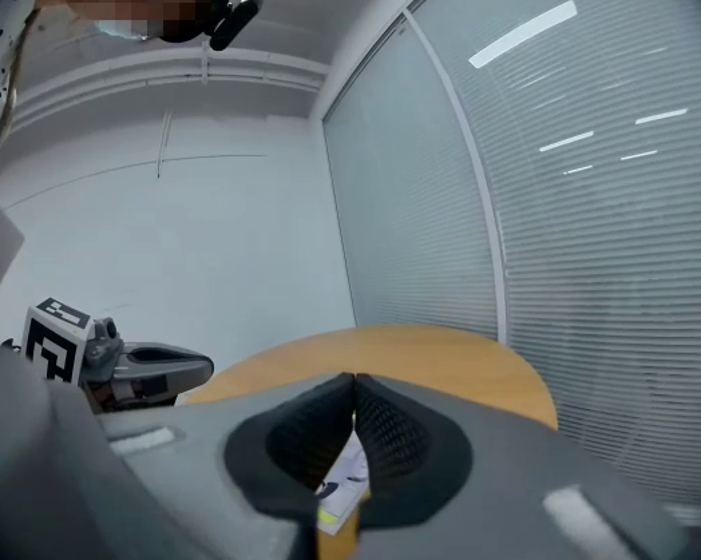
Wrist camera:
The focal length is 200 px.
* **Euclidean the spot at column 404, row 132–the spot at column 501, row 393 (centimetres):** 112.0
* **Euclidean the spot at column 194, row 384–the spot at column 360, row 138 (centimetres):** 145.7
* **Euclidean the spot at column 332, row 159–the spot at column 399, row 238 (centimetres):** 99.7
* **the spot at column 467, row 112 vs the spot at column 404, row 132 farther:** spot at column 404, row 132
